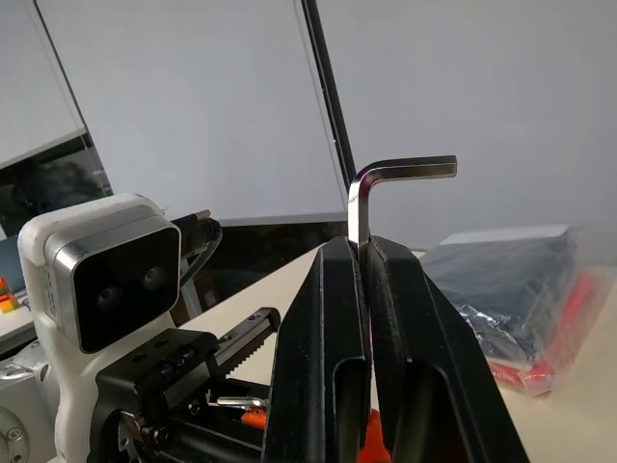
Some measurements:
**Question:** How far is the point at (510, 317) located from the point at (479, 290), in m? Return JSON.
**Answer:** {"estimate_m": 0.049}

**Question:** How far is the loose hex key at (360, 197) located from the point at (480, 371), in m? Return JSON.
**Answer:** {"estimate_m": 0.050}

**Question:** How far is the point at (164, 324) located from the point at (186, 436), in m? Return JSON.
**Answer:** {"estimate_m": 0.049}

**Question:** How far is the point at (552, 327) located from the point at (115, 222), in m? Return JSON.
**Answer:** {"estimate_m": 0.374}

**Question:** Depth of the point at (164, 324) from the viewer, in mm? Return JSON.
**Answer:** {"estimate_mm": 157}

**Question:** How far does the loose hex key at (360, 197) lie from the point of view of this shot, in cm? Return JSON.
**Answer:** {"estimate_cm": 9.7}

